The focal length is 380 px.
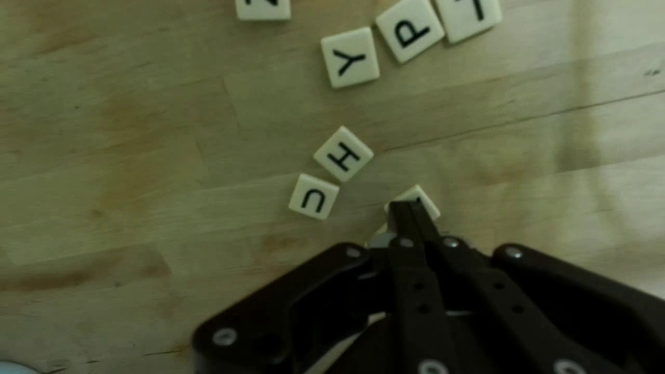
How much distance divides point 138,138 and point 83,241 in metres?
0.07

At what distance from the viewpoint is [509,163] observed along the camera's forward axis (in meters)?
0.16

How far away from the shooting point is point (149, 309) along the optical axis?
215 mm

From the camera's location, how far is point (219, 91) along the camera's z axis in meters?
0.15

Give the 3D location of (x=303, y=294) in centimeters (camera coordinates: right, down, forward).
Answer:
(-0.8, 2.8, 10.0)

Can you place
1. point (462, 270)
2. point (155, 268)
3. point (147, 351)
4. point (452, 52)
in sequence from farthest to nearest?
point (147, 351) > point (155, 268) > point (452, 52) > point (462, 270)

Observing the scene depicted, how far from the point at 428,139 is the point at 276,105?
0.212ft

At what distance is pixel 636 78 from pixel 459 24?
7.3 cm

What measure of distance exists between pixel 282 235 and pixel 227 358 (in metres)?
0.11

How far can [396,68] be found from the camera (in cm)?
14.6

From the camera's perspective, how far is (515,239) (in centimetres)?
18.1

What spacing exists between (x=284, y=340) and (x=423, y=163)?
0.10 m

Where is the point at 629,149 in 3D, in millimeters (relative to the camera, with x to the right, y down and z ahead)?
(121, -16, 158)

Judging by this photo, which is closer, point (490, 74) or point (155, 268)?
point (490, 74)

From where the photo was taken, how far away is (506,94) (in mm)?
149

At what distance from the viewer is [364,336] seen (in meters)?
0.09

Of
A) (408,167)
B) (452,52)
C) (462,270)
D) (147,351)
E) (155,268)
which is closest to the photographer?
(462,270)

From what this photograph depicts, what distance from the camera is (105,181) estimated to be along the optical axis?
0.577ft

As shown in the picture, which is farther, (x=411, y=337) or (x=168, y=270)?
(x=168, y=270)

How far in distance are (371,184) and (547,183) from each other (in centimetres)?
7.7

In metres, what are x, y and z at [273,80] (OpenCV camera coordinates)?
(-0.024, -0.043, 0.151)

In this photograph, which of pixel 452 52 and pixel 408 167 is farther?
pixel 408 167

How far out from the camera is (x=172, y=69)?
150 mm
